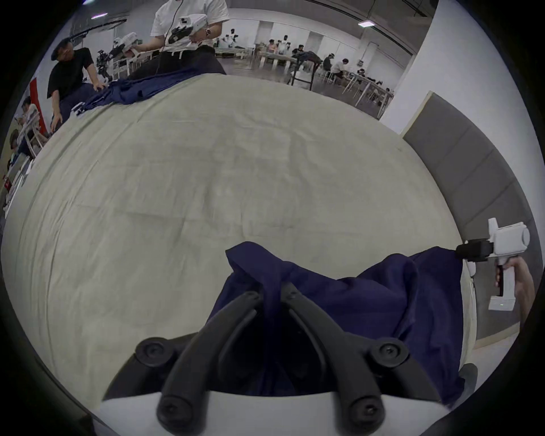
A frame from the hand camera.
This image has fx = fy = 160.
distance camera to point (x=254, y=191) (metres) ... 0.195
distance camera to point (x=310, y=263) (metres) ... 0.164
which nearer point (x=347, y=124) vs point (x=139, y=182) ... point (x=139, y=182)
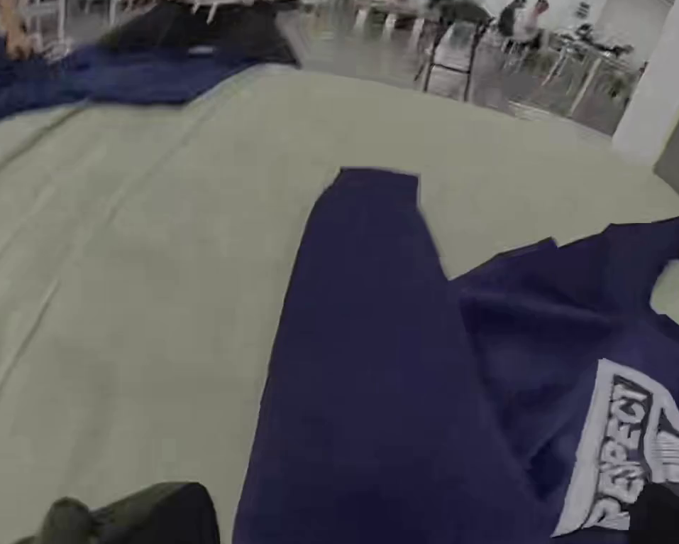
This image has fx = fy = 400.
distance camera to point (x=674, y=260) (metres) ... 0.506
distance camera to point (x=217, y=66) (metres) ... 0.876
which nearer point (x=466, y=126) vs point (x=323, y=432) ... point (x=323, y=432)
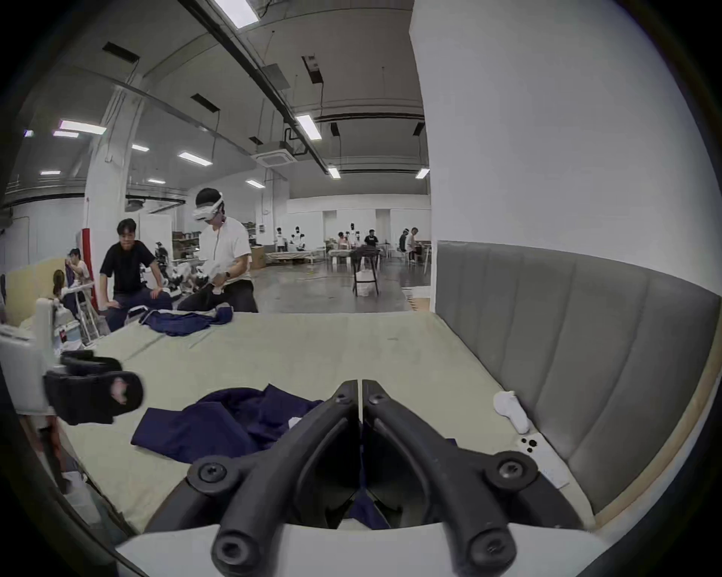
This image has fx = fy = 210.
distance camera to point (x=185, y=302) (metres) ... 1.221
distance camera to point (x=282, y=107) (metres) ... 2.942
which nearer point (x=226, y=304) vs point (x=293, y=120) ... point (x=226, y=304)
